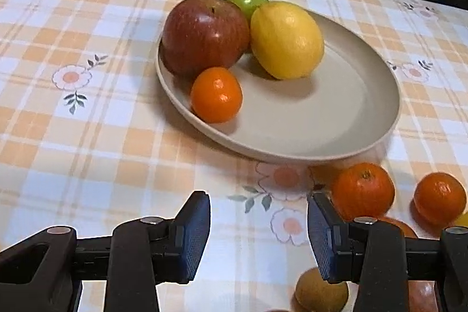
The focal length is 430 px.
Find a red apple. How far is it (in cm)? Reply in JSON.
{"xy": [206, 31], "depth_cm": 29.3}
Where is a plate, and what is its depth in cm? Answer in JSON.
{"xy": [338, 113], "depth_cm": 33.1}
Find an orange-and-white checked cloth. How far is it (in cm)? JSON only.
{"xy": [4, 108], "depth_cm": 26.8}
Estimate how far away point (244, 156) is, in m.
0.284
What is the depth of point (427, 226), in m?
0.267
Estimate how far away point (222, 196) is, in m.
0.257
